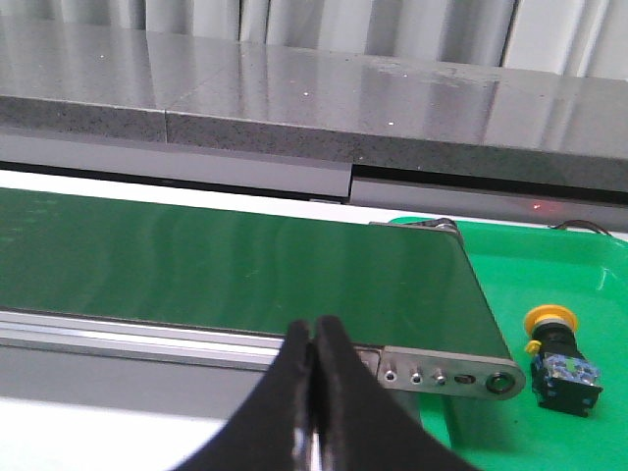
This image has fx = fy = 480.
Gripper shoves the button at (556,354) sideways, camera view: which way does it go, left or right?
right

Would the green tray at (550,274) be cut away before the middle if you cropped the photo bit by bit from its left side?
no

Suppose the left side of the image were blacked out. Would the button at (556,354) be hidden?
no

